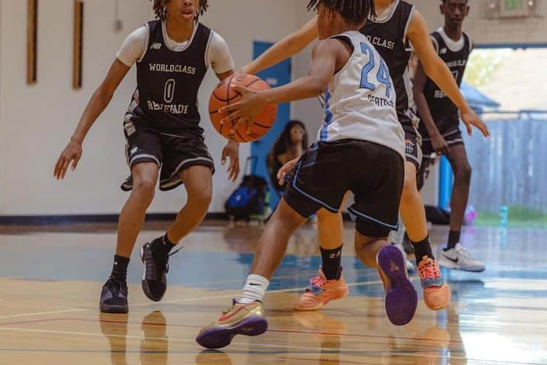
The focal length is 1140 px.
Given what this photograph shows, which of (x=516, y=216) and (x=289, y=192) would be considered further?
(x=516, y=216)

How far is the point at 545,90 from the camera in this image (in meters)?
25.1

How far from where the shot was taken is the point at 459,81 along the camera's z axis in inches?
279

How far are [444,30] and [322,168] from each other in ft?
12.0

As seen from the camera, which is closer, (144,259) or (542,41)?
(144,259)

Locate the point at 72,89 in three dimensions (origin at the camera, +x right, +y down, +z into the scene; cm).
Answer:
(-238, -110, 1354)

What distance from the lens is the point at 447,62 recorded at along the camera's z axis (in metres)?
7.09

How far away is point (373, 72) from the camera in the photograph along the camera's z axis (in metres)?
3.86

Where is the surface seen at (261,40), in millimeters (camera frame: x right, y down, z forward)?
(-168, -2041, 16351)

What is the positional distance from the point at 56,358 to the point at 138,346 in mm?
337

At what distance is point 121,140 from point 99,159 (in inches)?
20.4

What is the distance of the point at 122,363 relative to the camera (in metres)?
3.32

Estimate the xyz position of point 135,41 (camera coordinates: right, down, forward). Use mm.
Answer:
(-593, -606, 4915)

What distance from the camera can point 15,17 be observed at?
41.9 ft

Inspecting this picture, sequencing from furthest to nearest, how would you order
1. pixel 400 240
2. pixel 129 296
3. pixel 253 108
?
pixel 400 240 > pixel 129 296 > pixel 253 108

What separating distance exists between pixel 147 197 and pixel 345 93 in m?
1.23

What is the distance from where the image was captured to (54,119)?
13.3 m

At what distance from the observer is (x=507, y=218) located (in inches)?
667

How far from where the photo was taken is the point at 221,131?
13.3 ft

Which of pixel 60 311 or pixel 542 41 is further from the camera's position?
pixel 542 41

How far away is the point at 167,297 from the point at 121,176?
918cm

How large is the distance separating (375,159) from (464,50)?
359 centimetres

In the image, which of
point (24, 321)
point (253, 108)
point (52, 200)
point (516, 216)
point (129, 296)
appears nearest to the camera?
point (253, 108)
